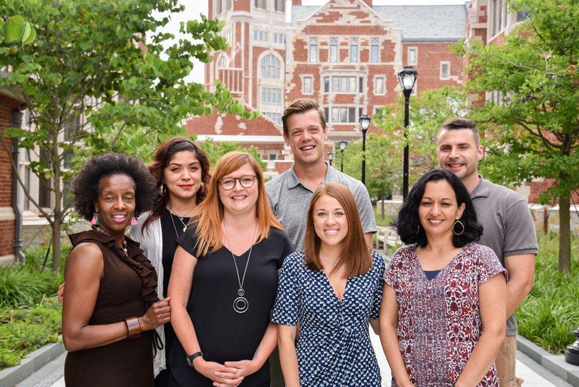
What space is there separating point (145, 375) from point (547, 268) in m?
8.97

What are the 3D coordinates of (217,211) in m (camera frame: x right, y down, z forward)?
(-0.44, 0.11, 3.00)

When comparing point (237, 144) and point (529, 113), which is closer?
point (529, 113)

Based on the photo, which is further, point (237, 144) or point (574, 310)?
point (237, 144)

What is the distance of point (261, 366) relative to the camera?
2885mm

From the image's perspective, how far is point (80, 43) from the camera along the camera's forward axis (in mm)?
7699

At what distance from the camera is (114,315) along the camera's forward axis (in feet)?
8.73

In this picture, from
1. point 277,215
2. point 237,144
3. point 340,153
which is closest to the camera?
point 277,215

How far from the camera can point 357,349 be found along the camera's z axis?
276 cm

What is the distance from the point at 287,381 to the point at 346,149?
31.8 meters

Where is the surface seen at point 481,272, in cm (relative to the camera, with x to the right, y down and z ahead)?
(101, 42, 262)

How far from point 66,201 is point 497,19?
1785cm

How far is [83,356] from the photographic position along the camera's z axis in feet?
8.60

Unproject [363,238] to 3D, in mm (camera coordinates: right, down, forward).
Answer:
(430, 260, 2887)

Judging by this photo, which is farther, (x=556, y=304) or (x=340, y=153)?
(x=340, y=153)

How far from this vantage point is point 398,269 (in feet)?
9.22

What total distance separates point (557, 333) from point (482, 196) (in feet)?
14.0

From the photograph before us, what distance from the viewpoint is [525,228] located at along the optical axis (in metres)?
3.08

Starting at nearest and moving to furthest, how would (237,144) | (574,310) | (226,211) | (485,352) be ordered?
(485,352) → (226,211) → (574,310) → (237,144)

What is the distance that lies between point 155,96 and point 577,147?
7.59m

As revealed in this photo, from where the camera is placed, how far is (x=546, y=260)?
33.8 ft

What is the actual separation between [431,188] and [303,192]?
1.16 meters

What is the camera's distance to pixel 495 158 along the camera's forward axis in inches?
348
